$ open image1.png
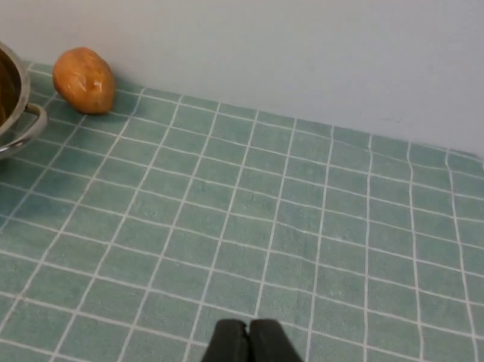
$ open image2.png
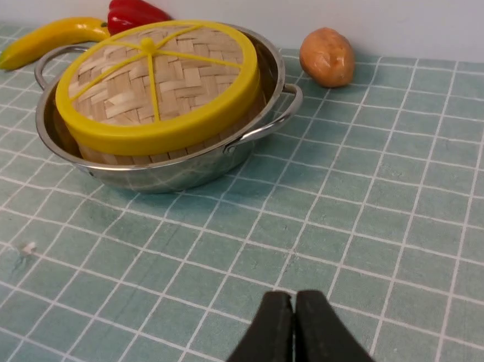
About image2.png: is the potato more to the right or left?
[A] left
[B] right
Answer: B
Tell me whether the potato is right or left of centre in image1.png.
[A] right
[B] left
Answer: B
